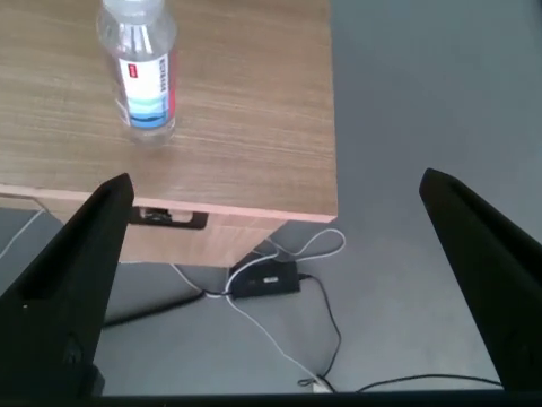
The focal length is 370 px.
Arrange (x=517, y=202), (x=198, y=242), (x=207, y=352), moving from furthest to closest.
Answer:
(x=517, y=202)
(x=207, y=352)
(x=198, y=242)

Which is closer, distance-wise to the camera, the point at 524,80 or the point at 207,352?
the point at 207,352

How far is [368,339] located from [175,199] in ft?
3.286

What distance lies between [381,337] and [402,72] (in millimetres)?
1058

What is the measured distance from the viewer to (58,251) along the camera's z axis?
3.15 inches

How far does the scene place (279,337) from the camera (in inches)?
44.41

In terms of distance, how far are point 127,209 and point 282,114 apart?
1.220ft

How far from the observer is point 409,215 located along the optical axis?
1.363 metres

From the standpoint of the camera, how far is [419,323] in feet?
4.104

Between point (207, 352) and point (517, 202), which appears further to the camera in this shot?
point (517, 202)

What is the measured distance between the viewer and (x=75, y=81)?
1.313ft

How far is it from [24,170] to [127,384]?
0.838 metres

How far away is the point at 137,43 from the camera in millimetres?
248

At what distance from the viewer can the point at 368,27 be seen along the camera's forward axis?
1.589 m

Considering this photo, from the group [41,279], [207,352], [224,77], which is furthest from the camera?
[207,352]

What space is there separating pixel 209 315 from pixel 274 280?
0.742 ft

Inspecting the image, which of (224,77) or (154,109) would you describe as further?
(224,77)

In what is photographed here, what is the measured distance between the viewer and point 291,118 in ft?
1.515

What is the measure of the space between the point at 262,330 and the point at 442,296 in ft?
2.103

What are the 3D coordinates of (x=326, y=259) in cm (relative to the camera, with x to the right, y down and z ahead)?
(18.2, 18.4, 123.2)

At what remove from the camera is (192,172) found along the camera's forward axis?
40.8cm

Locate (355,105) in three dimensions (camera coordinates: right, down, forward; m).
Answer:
(0.323, -0.380, 1.447)

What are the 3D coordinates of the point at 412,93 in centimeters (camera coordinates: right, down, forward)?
(58.0, -45.4, 154.7)
